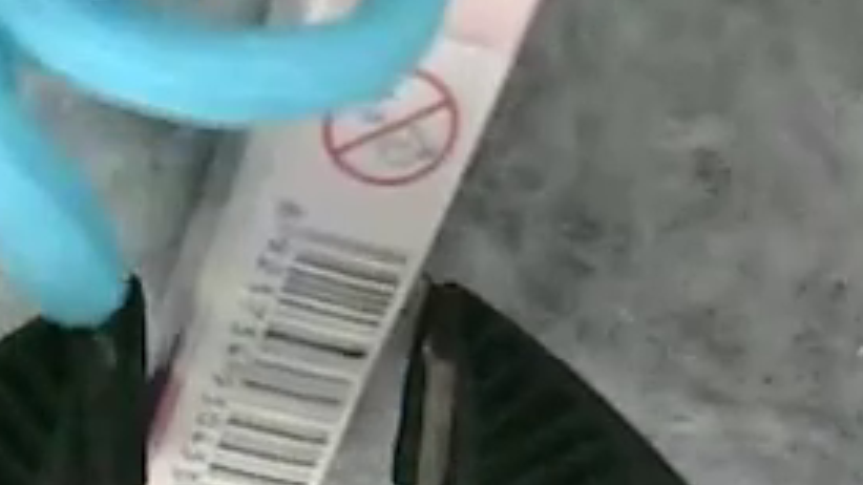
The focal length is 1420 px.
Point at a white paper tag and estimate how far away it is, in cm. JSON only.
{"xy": [307, 300], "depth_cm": 11.2}
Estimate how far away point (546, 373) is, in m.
0.113
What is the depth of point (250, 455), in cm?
11.9
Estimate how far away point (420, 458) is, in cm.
11.5
